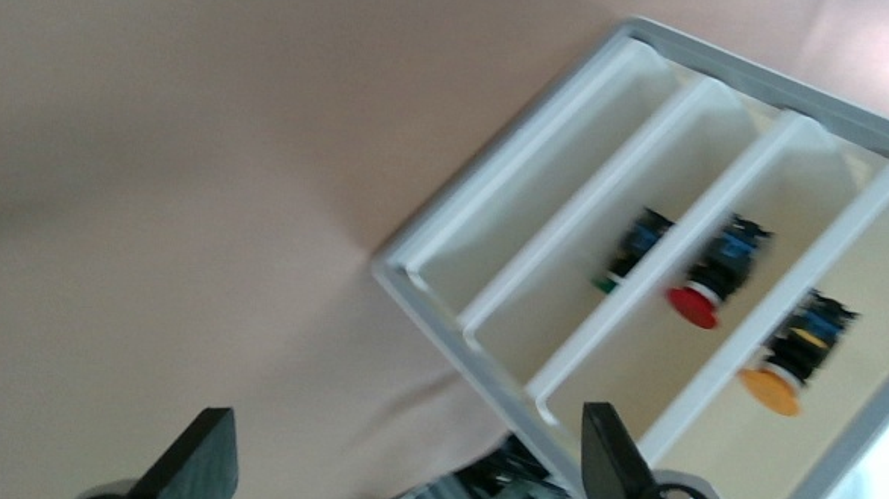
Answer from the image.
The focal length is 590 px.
I need the distance between the fingertips and the button seen at (794, 360).
308 mm

How far from the camera would you say the red cap seen at (698, 305) is?
390 mm

Tell me the sideways offset of the red cap seen at (698, 305) relative to the end effector.
right: 176 mm

